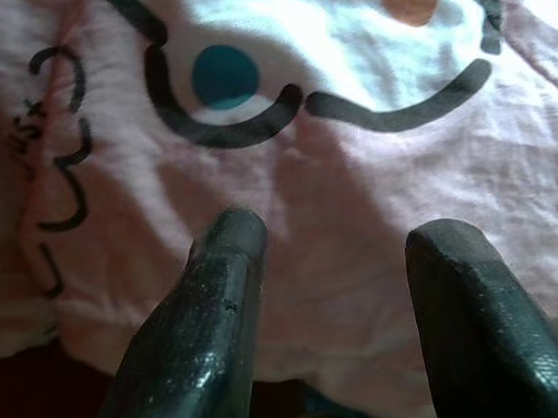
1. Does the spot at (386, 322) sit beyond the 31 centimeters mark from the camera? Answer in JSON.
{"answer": false}
